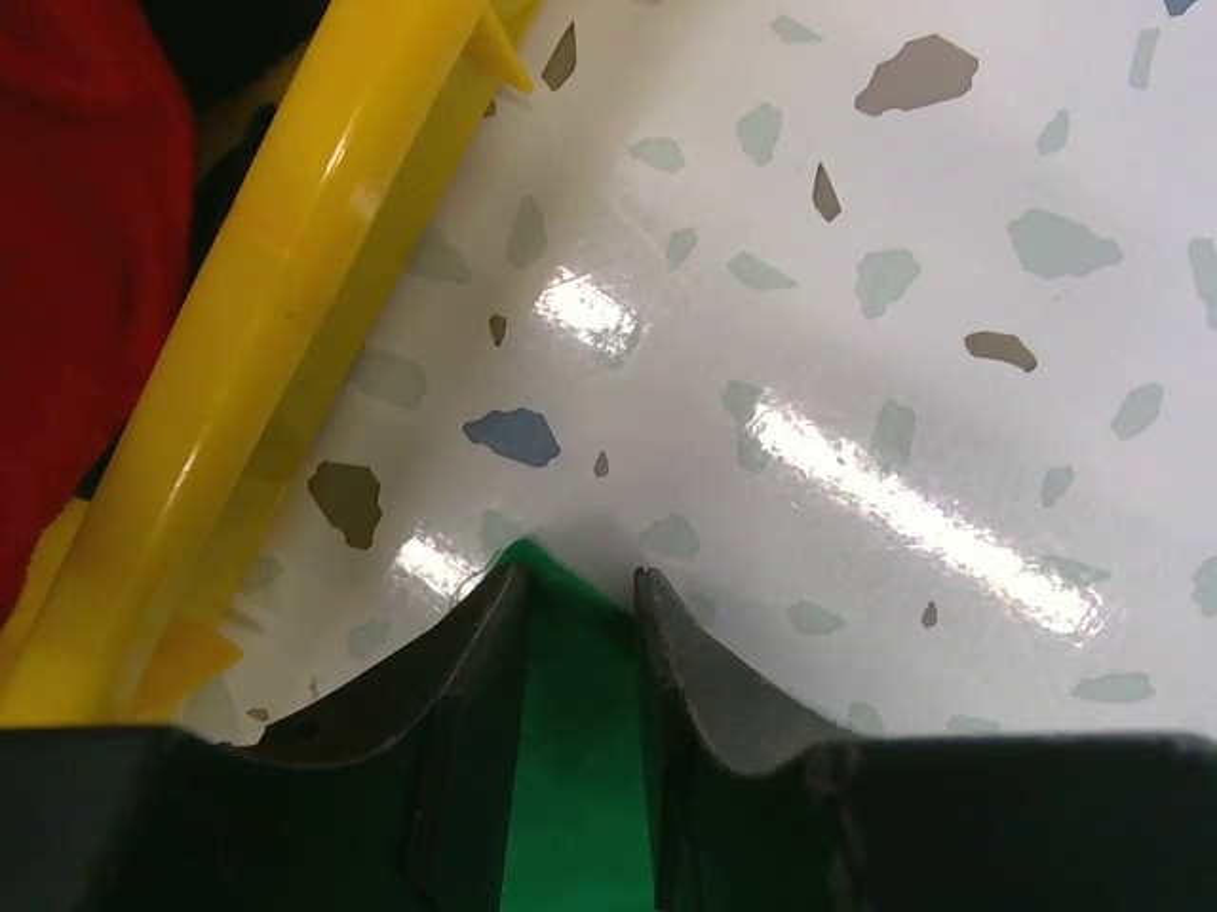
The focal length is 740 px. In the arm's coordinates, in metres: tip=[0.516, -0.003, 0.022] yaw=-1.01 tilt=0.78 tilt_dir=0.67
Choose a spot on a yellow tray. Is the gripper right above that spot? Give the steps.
Yellow tray: at (111, 635)
Spot straight below the gripper: (583, 579)
Error right in the picture ≈ -0.054 m
Error up in the picture ≈ 0.004 m
Picture right, in the arm's axes = (cos(yaw), sin(yaw)) = (cos(-1.01), sin(-1.01)) = (0.532, -0.847)
Picture up, in the arm's axes = (-sin(yaw), cos(yaw)) = (0.847, 0.532)
Move = error right * picture right + error up * picture up = -0.054 * (0.532, -0.847) + 0.004 * (0.847, 0.532) = (-0.025, 0.048) m
Target = tip + move = (0.516, -0.003) + (-0.025, 0.048) = (0.491, 0.045) m
Length of the move = sqrt((-0.025)^2 + 0.048^2) = 0.054 m
Lined up (within 0.02 m)? 0.054 >= 0.02, so no
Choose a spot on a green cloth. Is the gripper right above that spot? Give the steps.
Green cloth: at (577, 846)
Spot straight below the gripper: (583, 579)
Error right in the picture ≈ -0.001 m
Error up in the picture ≈ -0.058 m
Picture right, in the arm's axes = (cos(yaw), sin(yaw)) = (cos(-1.01), sin(-1.01)) = (0.532, -0.847)
Picture up, in the arm's axes = (-sin(yaw), cos(yaw)) = (0.847, 0.532)
Move = error right * picture right + error up * picture up = -0.001 * (0.532, -0.847) + (-0.058) * (0.847, 0.532) = (-0.050, -0.030) m
Target = tip + move = (0.516, -0.003) + (-0.050, -0.030) = (0.466, -0.033) m
Length of the move = sqrt((-0.050)^2 + (-0.030)^2) = 0.058 m
Lined up (within 0.02 m)? 0.058 >= 0.02, so no
